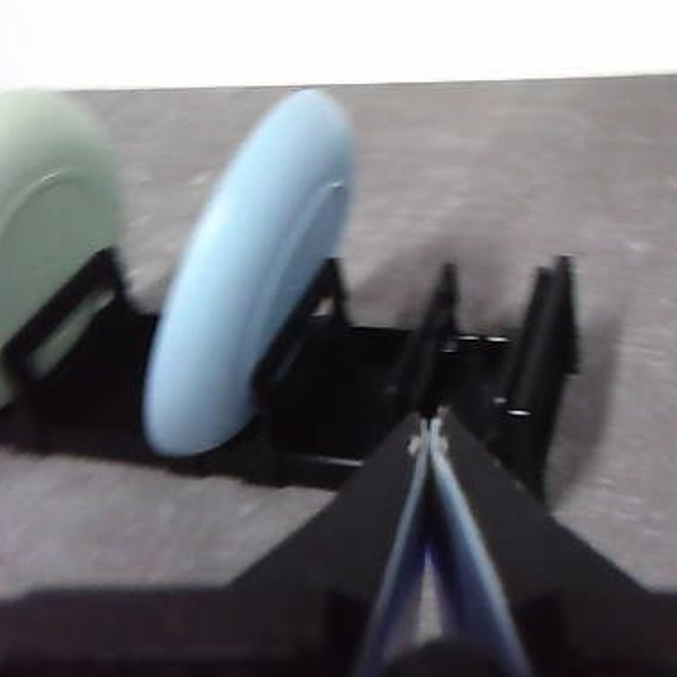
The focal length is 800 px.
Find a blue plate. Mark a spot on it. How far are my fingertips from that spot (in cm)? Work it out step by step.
Where the fingertips would meet: at (429, 433), depth ~ 13.4 cm
Blue plate: at (270, 222), depth ~ 34.3 cm
Forward = object depth - fingertip depth = 34.3 - 13.4 = 20.9 cm
Right of the fingertips ~ -6.8 cm
Down from the fingertips ~ -5.0 cm
Total distance = sqrt(forward**2 + right**2 + down**2) = sqrt(20.9**2 + (-6.8)**2 + (-5.0)**2) = 22.5 cm
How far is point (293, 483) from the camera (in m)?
0.436
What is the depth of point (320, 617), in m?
0.056
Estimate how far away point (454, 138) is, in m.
0.717
